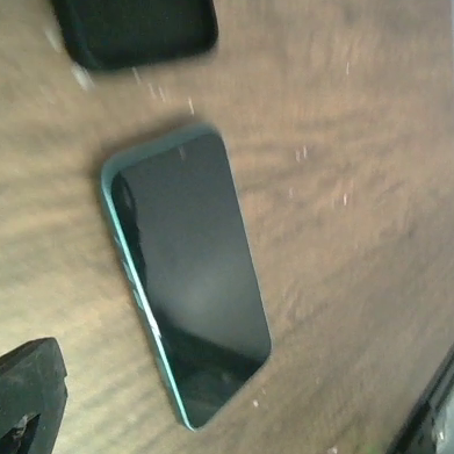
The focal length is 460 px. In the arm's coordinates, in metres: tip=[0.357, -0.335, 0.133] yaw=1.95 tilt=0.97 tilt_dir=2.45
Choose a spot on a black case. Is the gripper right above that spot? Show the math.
Black case: at (132, 4)
Spot straight below the gripper: (24, 291)
Gap right in the image ~ 0.044 m
Gap up in the image ~ 0.118 m
Image right, in the arm's axes = (cos(yaw), sin(yaw)) = (cos(1.95), sin(1.95)) = (-0.370, 0.929)
Image up, in the arm's axes = (-sin(yaw), cos(yaw)) = (-0.929, -0.370)
Move = gap right * image right + gap up * image up = 0.044 * (-0.370, 0.929) + 0.118 * (-0.929, -0.370) = (-0.126, -0.003) m
New position = tip + move = (0.357, -0.335) + (-0.126, -0.003) = (0.231, -0.338) m
Length of the move = sqrt((-0.126)**2 + (-0.003)**2) = 0.126 m
Lined up (within 0.02 m)? 0.126 >= 0.02, so no
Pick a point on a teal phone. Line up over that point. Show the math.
Teal phone: at (171, 204)
Spot straight below the gripper: (24, 291)
Gap right in the image ~ 0.063 m
Gap up in the image ~ 0.030 m
Image right, in the arm's axes = (cos(yaw), sin(yaw)) = (cos(1.95), sin(1.95)) = (-0.370, 0.929)
Image up, in the arm's axes = (-sin(yaw), cos(yaw)) = (-0.929, -0.370)
Move = gap right * image right + gap up * image up = 0.063 * (-0.370, 0.929) + 0.030 * (-0.929, -0.370) = (-0.051, 0.047) m
New position = tip + move = (0.357, -0.335) + (-0.051, 0.047) = (0.306, -0.288) m
Length of the move = sqrt((-0.051)**2 + 0.047**2) = 0.069 m
Lined up to begin with (within 0.02 m)? 0.069 >= 0.02, so no
